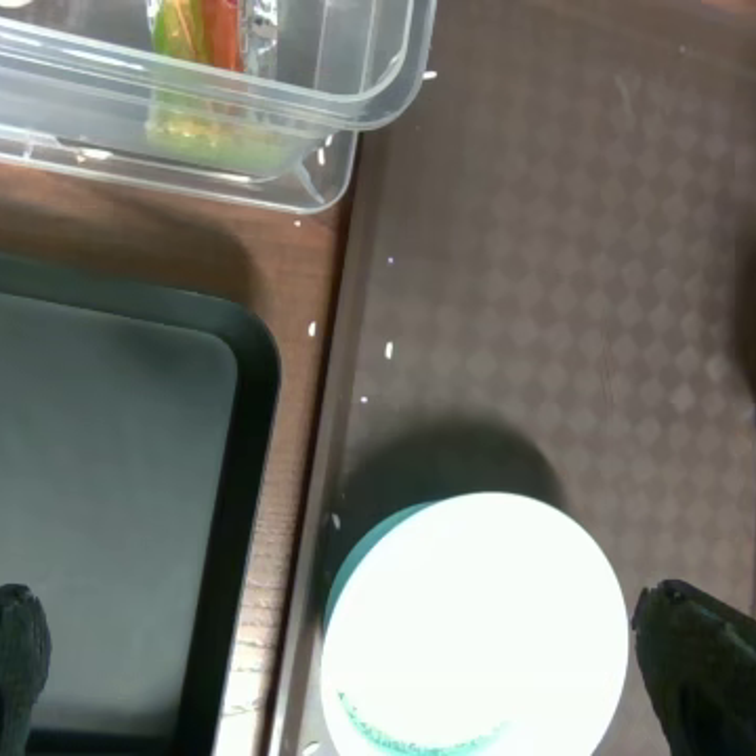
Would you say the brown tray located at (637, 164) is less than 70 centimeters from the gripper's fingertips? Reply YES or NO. YES.
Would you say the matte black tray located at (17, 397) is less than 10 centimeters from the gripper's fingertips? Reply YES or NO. NO.
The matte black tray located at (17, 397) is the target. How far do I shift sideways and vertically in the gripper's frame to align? 11.6 centimeters left and 4.3 centimeters down.
